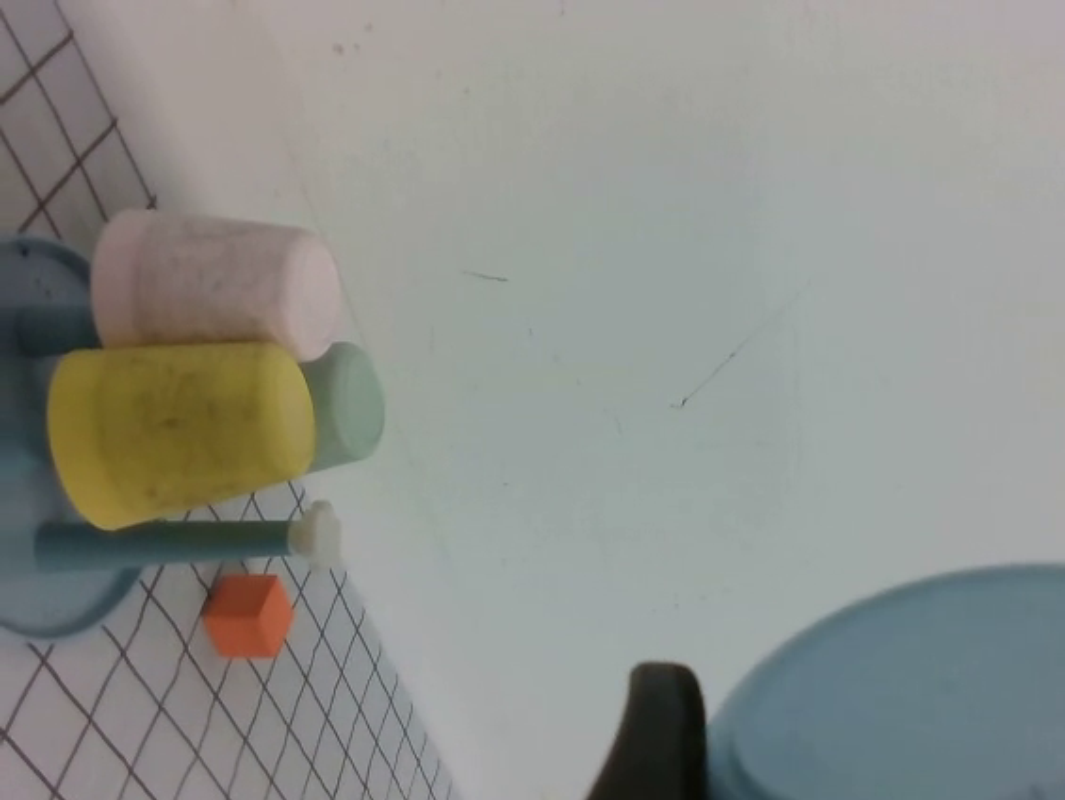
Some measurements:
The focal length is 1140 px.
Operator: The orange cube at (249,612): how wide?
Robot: 5.4 centimeters
